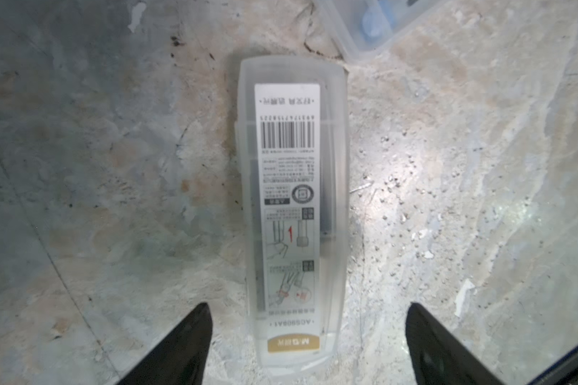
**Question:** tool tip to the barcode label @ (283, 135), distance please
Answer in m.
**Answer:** 0.065 meters.

